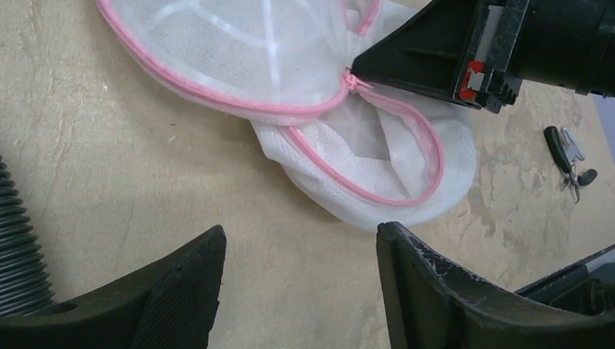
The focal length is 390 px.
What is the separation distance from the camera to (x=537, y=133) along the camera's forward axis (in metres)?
0.443

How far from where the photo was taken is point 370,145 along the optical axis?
241mm

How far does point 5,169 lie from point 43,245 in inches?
1.34

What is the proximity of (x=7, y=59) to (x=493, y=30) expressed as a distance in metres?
0.223

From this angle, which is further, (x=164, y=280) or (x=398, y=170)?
(x=398, y=170)

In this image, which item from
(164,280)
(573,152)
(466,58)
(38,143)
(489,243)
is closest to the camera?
(164,280)

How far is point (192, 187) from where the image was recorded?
200 millimetres

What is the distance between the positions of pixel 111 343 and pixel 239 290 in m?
0.137

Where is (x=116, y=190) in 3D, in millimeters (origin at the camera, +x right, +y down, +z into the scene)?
(-86, 7, 180)

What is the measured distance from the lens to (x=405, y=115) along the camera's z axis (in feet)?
0.776

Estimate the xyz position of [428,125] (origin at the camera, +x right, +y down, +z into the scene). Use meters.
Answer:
(0.073, -0.030, 0.231)

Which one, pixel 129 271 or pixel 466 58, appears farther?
pixel 466 58

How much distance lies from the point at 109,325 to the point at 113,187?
0.126 meters

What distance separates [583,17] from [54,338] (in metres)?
0.223

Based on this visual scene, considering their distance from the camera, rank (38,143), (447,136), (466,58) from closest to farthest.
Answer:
1. (38,143)
2. (466,58)
3. (447,136)

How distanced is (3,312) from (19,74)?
98mm

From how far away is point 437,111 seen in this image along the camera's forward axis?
24.9 cm

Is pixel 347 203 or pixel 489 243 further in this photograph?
pixel 489 243

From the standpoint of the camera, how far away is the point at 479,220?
0.334 m

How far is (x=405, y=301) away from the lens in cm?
10.5

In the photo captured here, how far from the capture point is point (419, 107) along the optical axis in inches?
9.81

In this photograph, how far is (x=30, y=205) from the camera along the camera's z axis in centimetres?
16.1

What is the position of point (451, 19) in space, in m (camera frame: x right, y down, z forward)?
(0.084, -0.090, 0.221)
